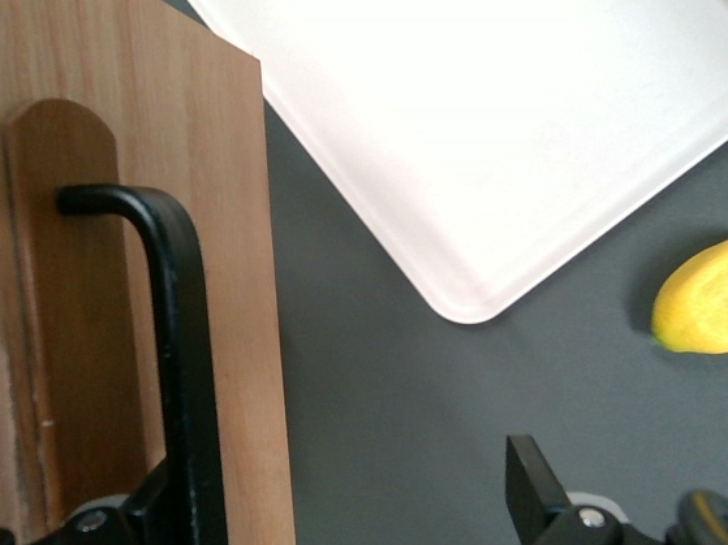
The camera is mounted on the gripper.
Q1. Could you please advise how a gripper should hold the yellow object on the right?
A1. Gently, around its rounded sides.

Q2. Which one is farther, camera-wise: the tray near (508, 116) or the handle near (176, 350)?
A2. I think the tray.

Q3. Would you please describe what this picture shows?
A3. The picture shows a wooden panel with a black handle, a white tray and a yellow lemon-like object on a dark grey surface, with black gripper parts along the bottom edge.

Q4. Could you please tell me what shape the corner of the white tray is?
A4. The corner of the white tray is rounded.

